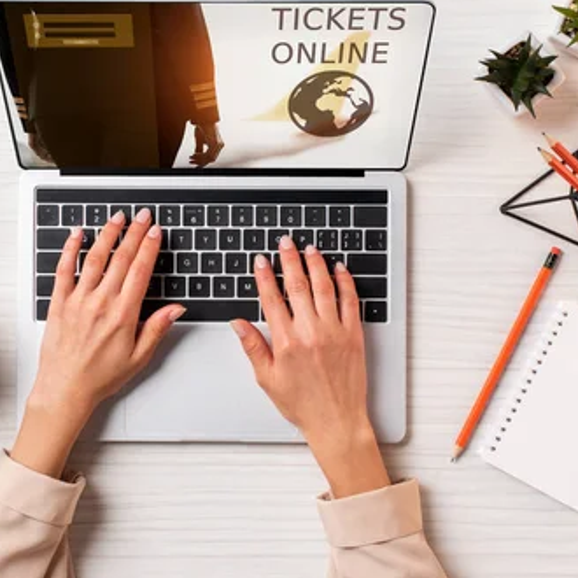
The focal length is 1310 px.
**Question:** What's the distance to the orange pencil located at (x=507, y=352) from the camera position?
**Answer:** The orange pencil located at (x=507, y=352) is at a depth of 102.8 centimetres.

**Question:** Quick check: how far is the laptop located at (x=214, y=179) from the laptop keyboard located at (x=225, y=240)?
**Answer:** The actual distance between the laptop located at (x=214, y=179) and the laptop keyboard located at (x=225, y=240) is close to 4.9 centimetres.

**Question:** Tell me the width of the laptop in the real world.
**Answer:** The physical width of the laptop comes out to 34.1 centimetres.

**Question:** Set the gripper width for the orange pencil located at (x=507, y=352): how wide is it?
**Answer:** To fit around the orange pencil located at (x=507, y=352), the fingers should spread 0.8 centimetres.

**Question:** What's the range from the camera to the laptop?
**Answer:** The camera is separated from the laptop by 102.5 centimetres.

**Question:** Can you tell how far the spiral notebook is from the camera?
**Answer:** Along the camera's viewing axis, the spiral notebook is 102.1 centimetres out.

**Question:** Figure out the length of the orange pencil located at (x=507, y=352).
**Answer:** At its longest, the orange pencil located at (x=507, y=352) measures roughly 18.4 centimetres.

